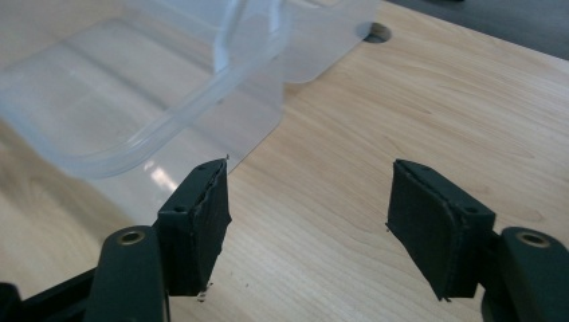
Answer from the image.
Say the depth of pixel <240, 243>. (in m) 0.223 meters, roughly.
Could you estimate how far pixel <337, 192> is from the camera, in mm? Roughly 249 millimeters.
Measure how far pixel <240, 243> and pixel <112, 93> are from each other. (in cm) I'd say 22.6 centimeters.
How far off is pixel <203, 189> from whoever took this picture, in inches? 3.1 inches.
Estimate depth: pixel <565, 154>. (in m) Close to 0.276 meters.
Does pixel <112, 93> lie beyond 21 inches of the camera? No
